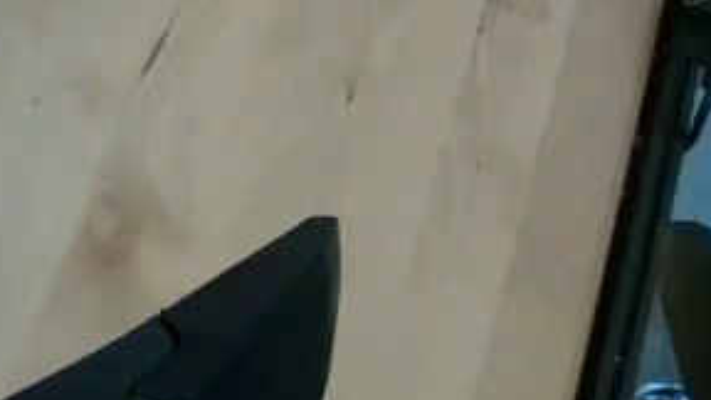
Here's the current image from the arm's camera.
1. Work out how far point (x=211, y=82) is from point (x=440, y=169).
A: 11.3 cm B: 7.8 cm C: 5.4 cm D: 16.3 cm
A: 11.3 cm
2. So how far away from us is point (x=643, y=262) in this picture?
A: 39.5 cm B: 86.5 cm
A: 39.5 cm
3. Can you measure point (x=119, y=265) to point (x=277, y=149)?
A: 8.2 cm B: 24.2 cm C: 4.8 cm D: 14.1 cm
A: 8.2 cm
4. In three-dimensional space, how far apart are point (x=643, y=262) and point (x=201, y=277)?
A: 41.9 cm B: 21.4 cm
B: 21.4 cm
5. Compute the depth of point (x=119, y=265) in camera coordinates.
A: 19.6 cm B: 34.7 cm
B: 34.7 cm
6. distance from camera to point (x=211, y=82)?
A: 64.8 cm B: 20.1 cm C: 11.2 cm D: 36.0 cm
D: 36.0 cm
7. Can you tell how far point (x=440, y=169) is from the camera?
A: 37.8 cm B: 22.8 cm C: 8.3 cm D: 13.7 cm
A: 37.8 cm
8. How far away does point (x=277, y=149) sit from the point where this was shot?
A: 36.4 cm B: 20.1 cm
A: 36.4 cm
